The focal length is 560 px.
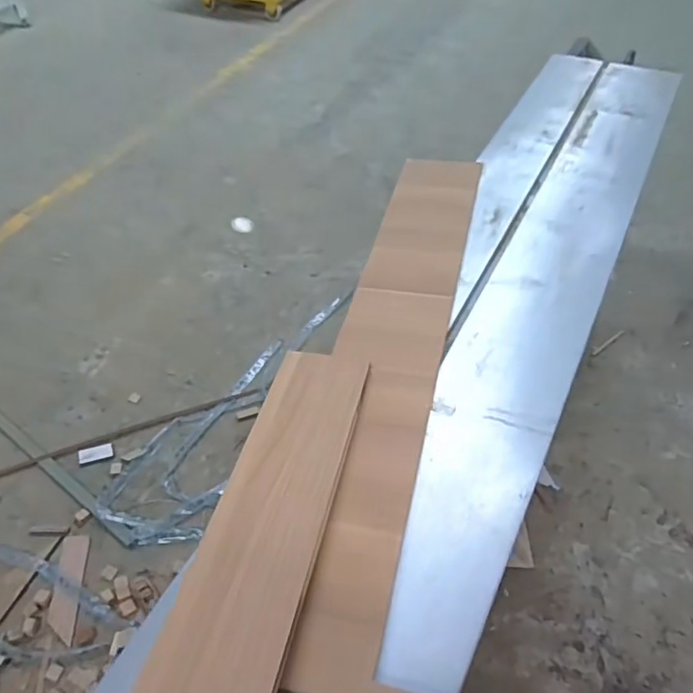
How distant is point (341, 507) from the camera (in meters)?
0.74

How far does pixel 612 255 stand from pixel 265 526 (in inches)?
37.63

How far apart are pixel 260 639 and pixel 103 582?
1.24m

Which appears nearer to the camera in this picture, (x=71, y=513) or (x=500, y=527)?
(x=500, y=527)

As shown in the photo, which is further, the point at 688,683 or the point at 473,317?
the point at 688,683

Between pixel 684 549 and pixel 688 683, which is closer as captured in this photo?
pixel 688 683

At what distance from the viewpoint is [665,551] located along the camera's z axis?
1.69 m

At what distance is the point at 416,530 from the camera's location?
76.5 cm

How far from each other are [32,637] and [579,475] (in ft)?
5.76

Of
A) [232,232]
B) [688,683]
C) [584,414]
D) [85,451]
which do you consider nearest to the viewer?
[688,683]

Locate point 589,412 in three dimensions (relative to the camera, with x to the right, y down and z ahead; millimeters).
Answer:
(929, 265, 2171)

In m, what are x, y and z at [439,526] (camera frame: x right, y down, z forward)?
(0.131, 0.258, 0.771)

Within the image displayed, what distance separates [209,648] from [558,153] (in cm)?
146.2

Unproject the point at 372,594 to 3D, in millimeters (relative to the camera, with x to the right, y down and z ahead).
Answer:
(33, 311, 667)

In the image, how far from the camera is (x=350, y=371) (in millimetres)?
908

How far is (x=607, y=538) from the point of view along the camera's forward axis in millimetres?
1687

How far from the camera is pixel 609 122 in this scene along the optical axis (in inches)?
67.49

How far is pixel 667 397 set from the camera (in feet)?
6.79

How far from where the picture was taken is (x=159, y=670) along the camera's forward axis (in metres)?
0.54

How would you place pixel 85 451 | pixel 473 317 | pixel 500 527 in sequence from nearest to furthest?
pixel 500 527 < pixel 473 317 < pixel 85 451

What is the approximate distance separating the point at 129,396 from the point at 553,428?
1.65 metres

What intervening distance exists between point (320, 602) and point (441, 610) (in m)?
0.16

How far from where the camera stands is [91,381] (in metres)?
2.13
